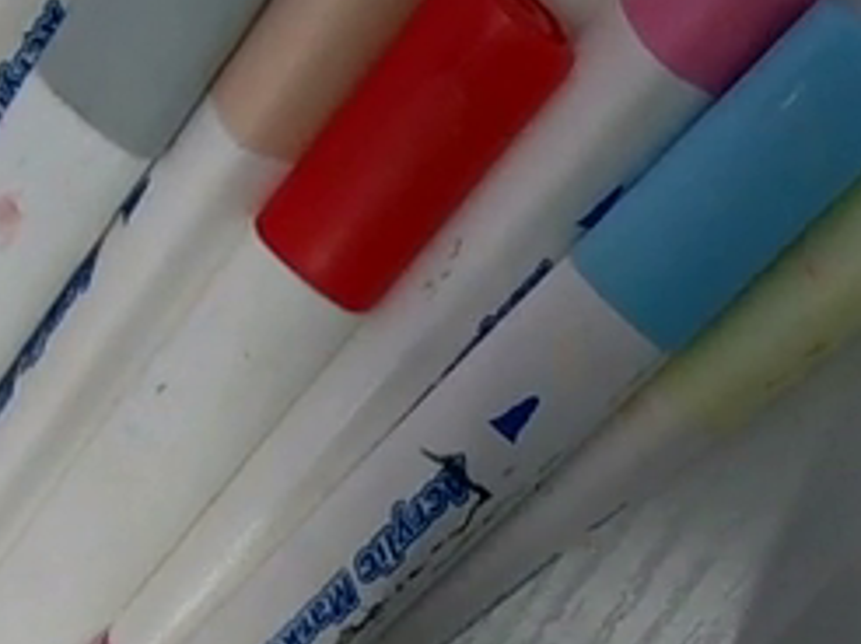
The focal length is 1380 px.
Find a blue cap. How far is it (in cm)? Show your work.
Pixel: (831, 96)
Edges: (699, 124), (802, 229)
Size in the image = √((802 − 699)² + (229 − 124)²) = 147 px
True size ≈ 1.2 cm
Distance = focal length × true size ÷ size in the image = 1380 × 1.2 ÷ 147 = 11.3 cm
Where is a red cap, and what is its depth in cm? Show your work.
Pixel: (467, 75)
Edges: (358, 89), (475, 183)
Size in the image = √((475 − 358)² + (183 − 89)²) = 150 px
True size ≈ 1.3 cm
Distance = focal length × true size ÷ size in the image = 1380 × 1.3 ÷ 150 = 12.0 cm
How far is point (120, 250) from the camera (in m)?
0.132
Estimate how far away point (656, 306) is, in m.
0.118
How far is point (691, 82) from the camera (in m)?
0.112
